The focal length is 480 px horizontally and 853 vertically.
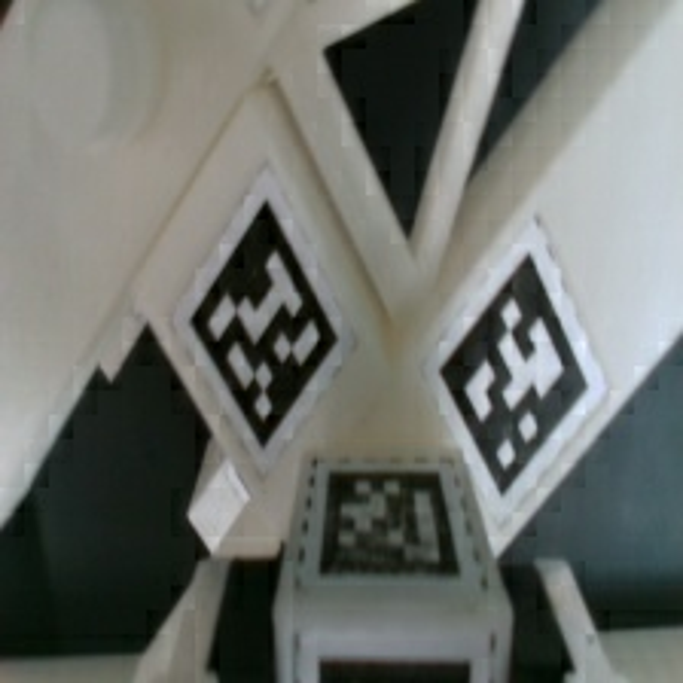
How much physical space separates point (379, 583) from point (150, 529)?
17.9 cm

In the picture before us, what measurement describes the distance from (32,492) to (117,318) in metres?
0.16

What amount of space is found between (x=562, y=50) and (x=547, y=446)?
0.11m

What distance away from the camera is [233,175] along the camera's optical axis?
0.09 meters

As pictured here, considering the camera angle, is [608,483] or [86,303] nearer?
[86,303]

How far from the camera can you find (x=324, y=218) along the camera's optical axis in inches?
3.60

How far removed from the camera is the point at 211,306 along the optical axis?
90 mm

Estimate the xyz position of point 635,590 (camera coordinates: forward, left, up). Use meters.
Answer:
(0.213, -0.128, -0.063)

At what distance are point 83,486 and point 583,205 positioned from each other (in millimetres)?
207

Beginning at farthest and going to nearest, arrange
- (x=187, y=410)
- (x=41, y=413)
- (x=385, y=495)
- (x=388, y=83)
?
(x=187, y=410) > (x=388, y=83) > (x=41, y=413) > (x=385, y=495)

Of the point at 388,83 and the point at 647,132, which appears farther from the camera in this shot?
the point at 388,83

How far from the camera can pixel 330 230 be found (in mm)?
92

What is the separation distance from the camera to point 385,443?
0.312 feet

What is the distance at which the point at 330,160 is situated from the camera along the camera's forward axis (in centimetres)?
9.4

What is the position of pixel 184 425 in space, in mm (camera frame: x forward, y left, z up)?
(204, 68, -21)

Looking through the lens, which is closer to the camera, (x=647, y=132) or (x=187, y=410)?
(x=647, y=132)

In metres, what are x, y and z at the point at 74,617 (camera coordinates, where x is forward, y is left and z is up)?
(0.224, 0.126, -0.073)

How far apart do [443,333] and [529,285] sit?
16 millimetres

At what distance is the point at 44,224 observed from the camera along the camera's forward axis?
87 millimetres

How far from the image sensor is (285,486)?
9.7 cm

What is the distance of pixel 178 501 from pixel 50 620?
0.245ft

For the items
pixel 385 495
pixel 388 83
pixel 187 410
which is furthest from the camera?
pixel 187 410

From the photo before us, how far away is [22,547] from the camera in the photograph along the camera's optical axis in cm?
21.8
